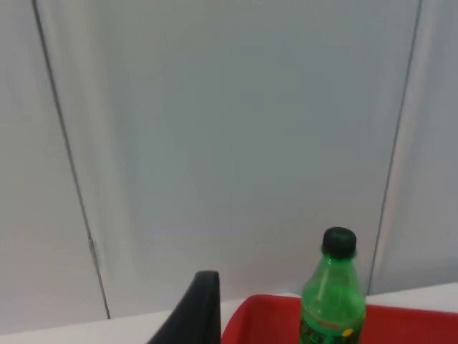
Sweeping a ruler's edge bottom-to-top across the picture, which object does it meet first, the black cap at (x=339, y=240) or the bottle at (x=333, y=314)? the bottle
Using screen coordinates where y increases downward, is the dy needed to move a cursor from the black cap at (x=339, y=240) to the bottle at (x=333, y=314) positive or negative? positive
